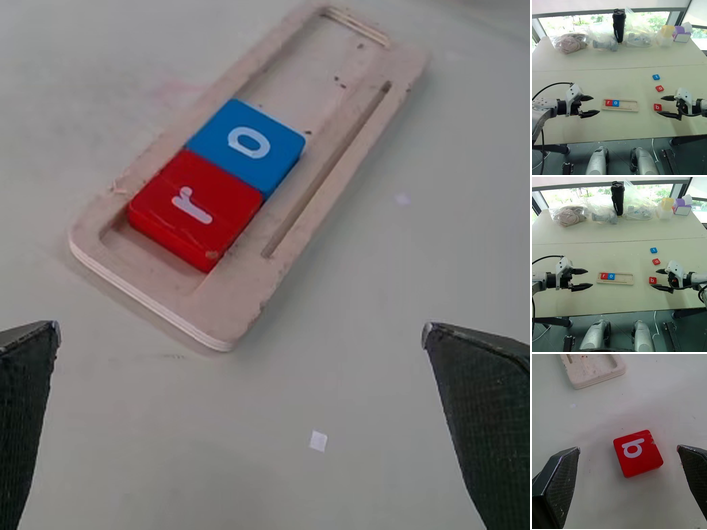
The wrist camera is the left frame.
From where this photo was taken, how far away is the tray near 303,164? Around 18.5 centimeters.
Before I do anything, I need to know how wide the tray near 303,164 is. That'd be about 6.2 centimeters.
